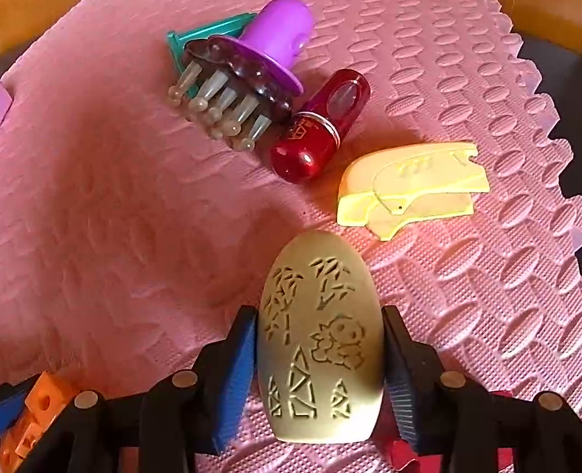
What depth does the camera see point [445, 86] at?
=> Approximately 7.4 inches
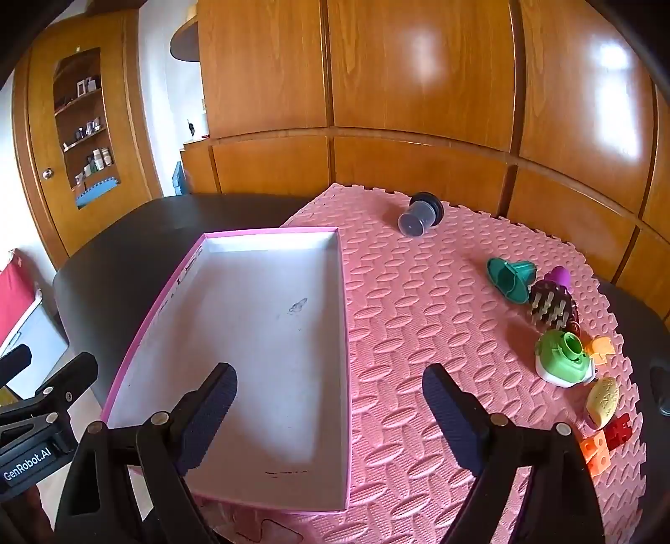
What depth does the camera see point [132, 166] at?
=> Approximately 51.3 inches
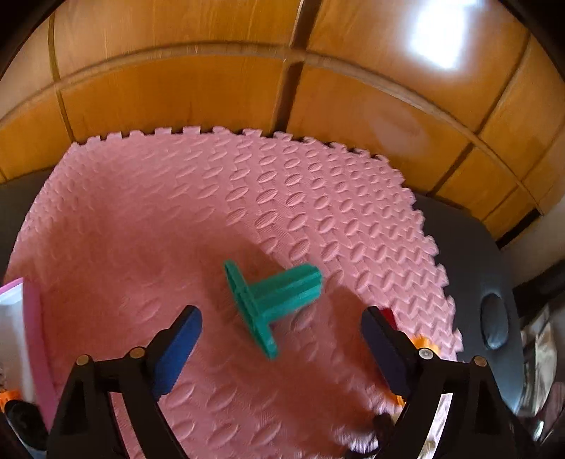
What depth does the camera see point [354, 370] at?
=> Approximately 6.1 inches
